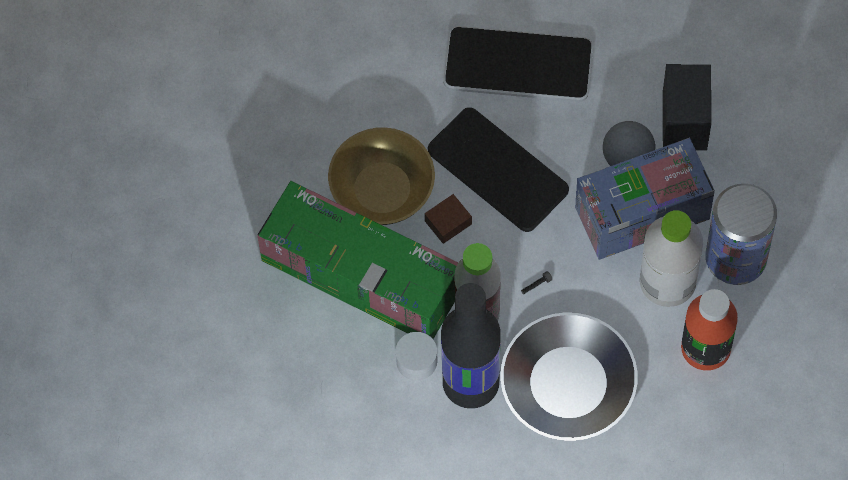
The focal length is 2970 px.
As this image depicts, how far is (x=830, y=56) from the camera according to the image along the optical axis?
3.263 meters

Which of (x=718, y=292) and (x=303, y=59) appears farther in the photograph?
(x=303, y=59)

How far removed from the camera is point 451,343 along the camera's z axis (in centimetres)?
297.2

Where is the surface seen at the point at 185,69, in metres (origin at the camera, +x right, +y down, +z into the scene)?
(-0.263, -0.188, 3.270)

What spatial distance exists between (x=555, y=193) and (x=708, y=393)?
0.905ft

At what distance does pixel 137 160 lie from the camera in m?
3.226

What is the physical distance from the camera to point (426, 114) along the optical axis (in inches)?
127.67

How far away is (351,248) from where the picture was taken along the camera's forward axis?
310.3cm

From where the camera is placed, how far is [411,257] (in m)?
3.097

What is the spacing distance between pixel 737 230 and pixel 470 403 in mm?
330

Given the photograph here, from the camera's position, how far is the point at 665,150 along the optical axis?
3137 mm

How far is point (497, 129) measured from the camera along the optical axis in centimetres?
322.5

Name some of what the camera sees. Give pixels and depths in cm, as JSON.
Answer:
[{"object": "phone", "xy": [498, 169], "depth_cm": 320.6}, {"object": "bottle", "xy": [709, 330], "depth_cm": 303.2}]

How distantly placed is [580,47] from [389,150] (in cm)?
24.4

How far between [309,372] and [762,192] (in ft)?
1.671

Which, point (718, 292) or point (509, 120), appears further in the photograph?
point (509, 120)

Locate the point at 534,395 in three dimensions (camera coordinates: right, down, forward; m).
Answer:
(0.115, 0.163, 3.105)
